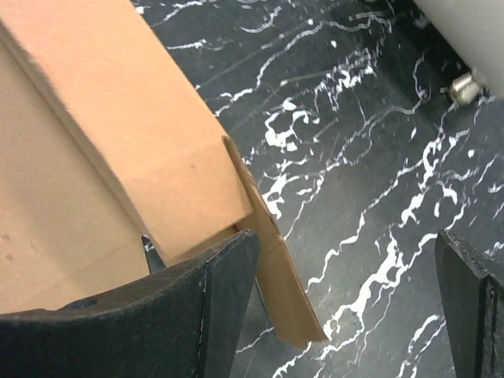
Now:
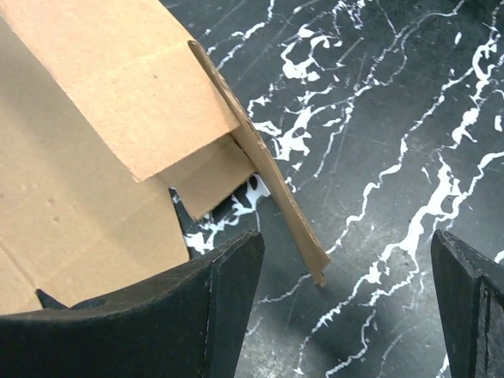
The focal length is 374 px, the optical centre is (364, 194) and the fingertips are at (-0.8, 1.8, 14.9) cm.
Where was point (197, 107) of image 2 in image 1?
[222, 194]
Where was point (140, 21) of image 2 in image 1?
[183, 112]
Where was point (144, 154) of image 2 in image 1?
[175, 235]
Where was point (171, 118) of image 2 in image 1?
[201, 203]
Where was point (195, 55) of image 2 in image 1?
[227, 149]
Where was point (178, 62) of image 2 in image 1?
[212, 154]
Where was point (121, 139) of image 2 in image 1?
[159, 222]
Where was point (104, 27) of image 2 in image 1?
[152, 116]
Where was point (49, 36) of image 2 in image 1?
[101, 119]
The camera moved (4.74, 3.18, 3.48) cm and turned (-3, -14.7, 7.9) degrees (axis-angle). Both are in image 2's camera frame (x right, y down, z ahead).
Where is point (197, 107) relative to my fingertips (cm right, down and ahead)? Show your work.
Same point in image 1: (222, 194)
Lens distortion: small
Corrected for the turn = (222, 194) rotated by (3, 14.7, -7.9) degrees = (324, 187)
Shift in x = 324 - 197 = 127 px
Pixels from centre = 324 - 364 = -40 px
Depth = (focal length * move right - pixels from centre * move ahead) / shift = (374 * 4.74 - (-40) * 3.48) / 127 = (1772.76 - (-139.2)) / 127 = 1911.96 / 127 = 15.1 cm
Right of the camera = (x - centre x) * depth / focal length = (197 - 364) * 15.1 / 374 = -6.7 cm
Down from the camera = (y - centre y) * depth / focal length = (107 - 194) * 15.1 / 374 = -3.5 cm
From the fingertips = (right, down, depth) - fingertips = (-6.7, -3.5, 15.1) - (-0.8, 1.8, 14.9) = (-5.9, -5.3, 0.2) cm
Between the fingers? no
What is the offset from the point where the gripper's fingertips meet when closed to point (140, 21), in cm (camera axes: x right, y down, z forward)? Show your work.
Same point in image 1: (183, 112)
Lens distortion: small
Corrected for the turn = (183, 112) rotated by (3, 14.7, -7.9) degrees = (279, 117)
Shift in x = 279 - 140 = 139 px
Pixels from centre = 279 - 364 = -85 px
Depth = (focal length * move right - pixels from centre * move ahead) / shift = (374 * 4.74 - (-85) * 3.48) / 139 = (1772.76 - (-295.8)) / 139 = 2068.56 / 139 = 14.9 cm
Right of the camera = (x - centre x) * depth / focal length = (140 - 364) * 14.9 / 374 = -8.9 cm
Down from the camera = (y - centre y) * depth / focal length = (21 - 194) * 14.9 / 374 = -6.9 cm
From the fingertips = (right, down, depth) - fingertips = (-8.9, -6.9, 14.9) - (-0.8, 1.8, 14.9) = (-8.1, -8.7, 0.0) cm
Between the fingers? no
